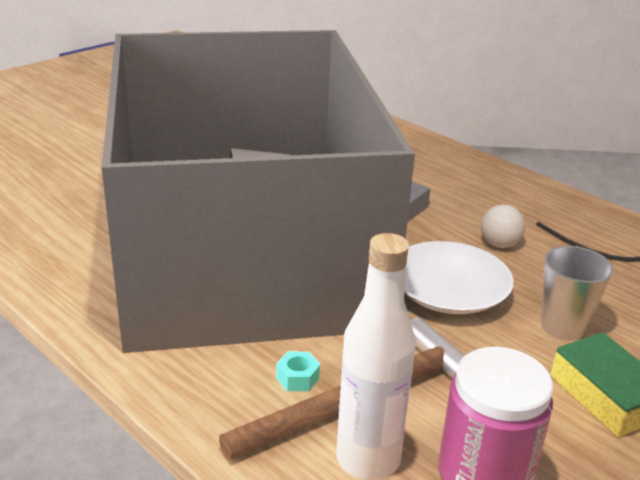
[request] Estimate the camera's range to the cup seen at (570, 295). Answer in mm.
[reply] By my estimate, the cup seen at (570, 295) is 870 millimetres from the camera.
[request] Estimate the camera's range to the sponge seen at (602, 380). Answer in mm.
[reply] By my estimate, the sponge seen at (602, 380) is 794 millimetres from the camera.
[request] Estimate the camera's range to the bowl seen at (455, 277). Answer in mm.
[reply] By my estimate, the bowl seen at (455, 277) is 1002 millimetres from the camera.
[request] Estimate the camera's range to point (295, 260). Answer in mm.
[reply] By my estimate, point (295, 260) is 838 millimetres from the camera.
[request] Estimate the camera's range to the nut seen at (301, 377). Answer in mm.
[reply] By my estimate, the nut seen at (301, 377) is 811 millimetres from the camera.
[request] Estimate the camera's range to point (449, 264). Answer in mm.
[reply] By my estimate, point (449, 264) is 1016 millimetres from the camera.
[request] is point (471, 378) more distant from the lens than point (69, 339)
Reply YES or NO.
[reply] NO
[request] closest to cam between point (408, 69) and point (152, 247)?
[reply] In the depth comparison of point (408, 69) and point (152, 247), the closer one is point (152, 247).
